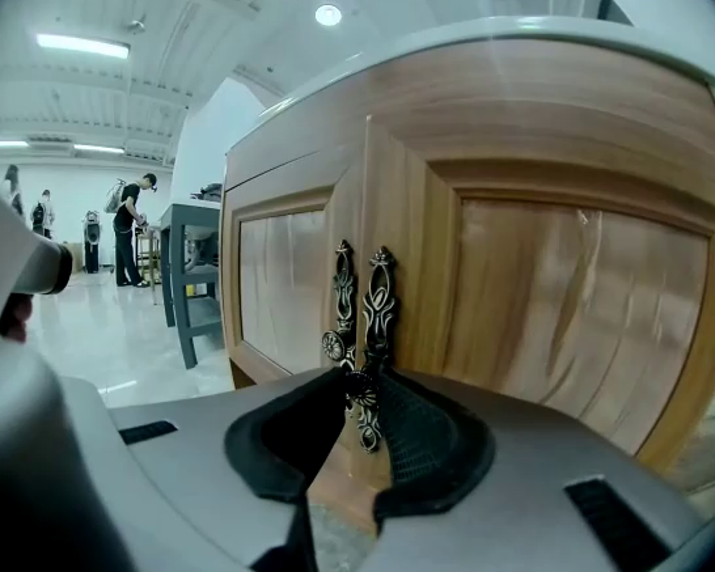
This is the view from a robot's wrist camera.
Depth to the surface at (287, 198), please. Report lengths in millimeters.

180 mm or so.

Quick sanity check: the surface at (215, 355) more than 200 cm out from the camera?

Nope

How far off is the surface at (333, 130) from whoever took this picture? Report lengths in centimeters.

Estimated at 13.6 cm.

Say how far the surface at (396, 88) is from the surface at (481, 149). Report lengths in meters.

About 0.078 m apart.

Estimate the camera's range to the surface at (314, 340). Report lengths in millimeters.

It's roughly 180 mm from the lens.

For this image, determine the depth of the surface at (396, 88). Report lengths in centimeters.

It's 9.9 cm away.

